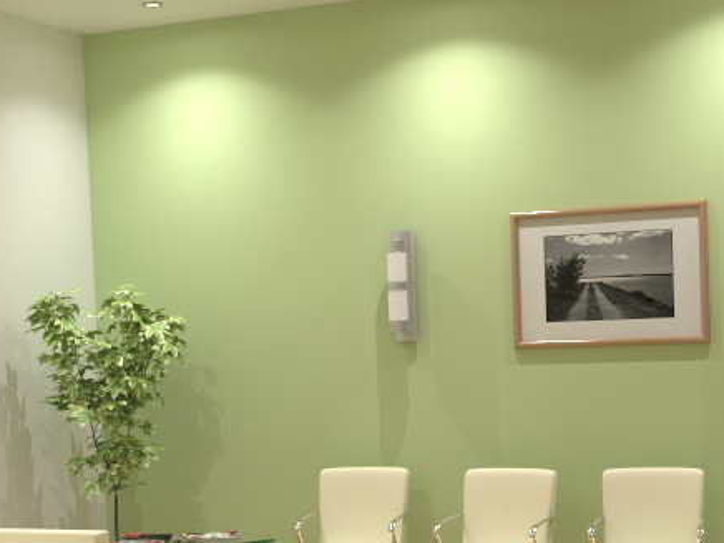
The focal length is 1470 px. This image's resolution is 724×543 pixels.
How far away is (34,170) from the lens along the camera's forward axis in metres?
8.09

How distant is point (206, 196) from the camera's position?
27.2ft

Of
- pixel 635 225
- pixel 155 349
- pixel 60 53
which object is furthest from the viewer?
pixel 60 53

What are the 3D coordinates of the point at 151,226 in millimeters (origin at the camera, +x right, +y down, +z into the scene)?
(-1190, -249, 8421)

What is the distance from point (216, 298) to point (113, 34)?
163cm

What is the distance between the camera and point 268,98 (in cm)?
815

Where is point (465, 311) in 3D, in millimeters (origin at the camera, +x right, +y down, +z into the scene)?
(541, 210, 7685)

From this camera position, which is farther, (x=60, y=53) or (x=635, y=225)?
(x=60, y=53)

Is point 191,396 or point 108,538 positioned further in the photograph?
point 191,396

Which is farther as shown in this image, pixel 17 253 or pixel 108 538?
pixel 17 253

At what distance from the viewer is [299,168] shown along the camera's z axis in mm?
8068

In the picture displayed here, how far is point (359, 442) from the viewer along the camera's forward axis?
7.90 meters

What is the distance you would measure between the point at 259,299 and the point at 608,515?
7.53 feet

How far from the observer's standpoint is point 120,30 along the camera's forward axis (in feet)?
28.0

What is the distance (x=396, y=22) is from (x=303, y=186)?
39.2 inches

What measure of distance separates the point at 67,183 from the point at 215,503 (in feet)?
6.51

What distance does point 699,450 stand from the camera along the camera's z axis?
23.6 feet

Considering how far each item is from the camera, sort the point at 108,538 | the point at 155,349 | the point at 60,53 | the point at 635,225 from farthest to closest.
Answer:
the point at 60,53 > the point at 155,349 > the point at 635,225 > the point at 108,538

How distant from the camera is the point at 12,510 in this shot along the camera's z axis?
25.3 feet

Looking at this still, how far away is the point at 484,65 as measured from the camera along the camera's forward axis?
25.2ft

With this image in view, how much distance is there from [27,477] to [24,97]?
2.04m

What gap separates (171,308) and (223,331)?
1.17ft

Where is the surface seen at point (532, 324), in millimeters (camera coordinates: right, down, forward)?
(872, 274, 7543)
